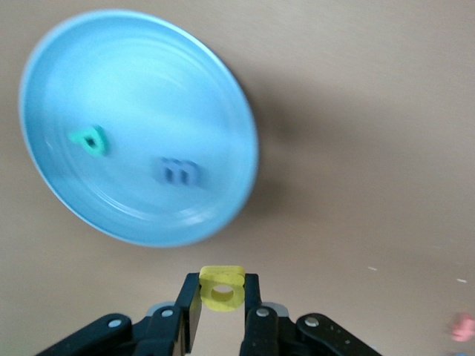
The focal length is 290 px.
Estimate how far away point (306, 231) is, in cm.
28.1
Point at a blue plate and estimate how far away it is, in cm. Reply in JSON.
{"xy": [137, 120], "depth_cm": 24.7}
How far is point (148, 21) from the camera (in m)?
0.20
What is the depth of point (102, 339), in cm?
9.9
